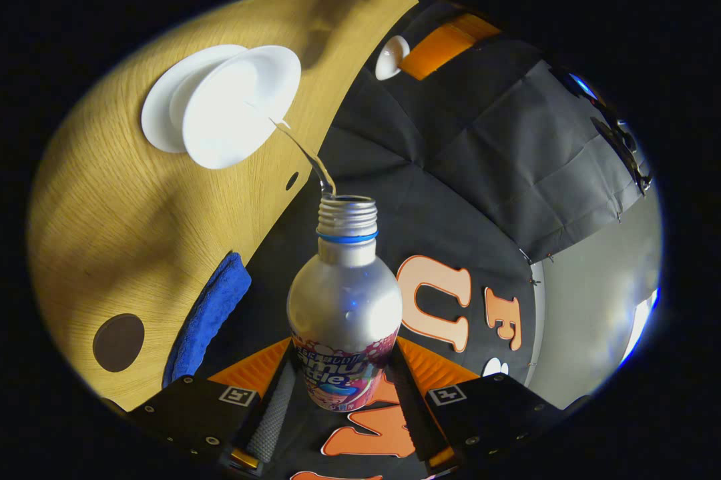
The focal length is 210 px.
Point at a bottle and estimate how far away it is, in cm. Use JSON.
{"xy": [343, 305], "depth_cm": 8.6}
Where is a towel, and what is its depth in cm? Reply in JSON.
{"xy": [224, 289], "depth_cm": 27.7}
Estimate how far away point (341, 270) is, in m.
0.09
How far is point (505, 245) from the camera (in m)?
0.71
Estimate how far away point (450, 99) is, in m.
0.41
